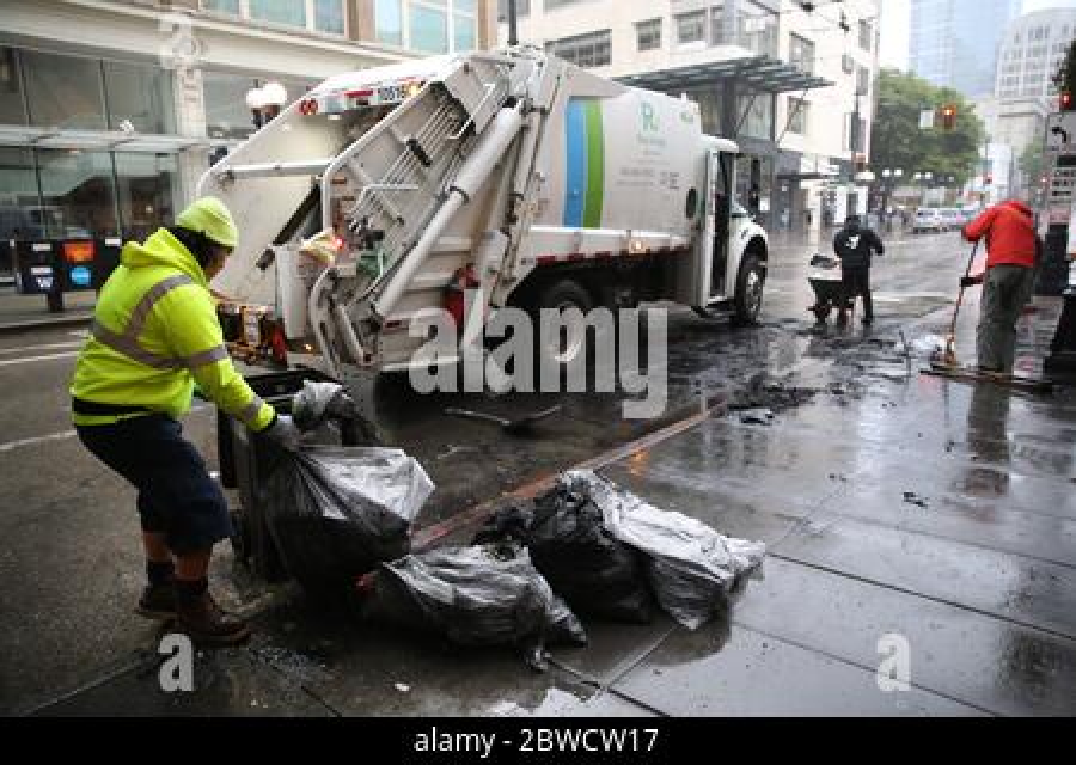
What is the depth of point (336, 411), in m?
3.354
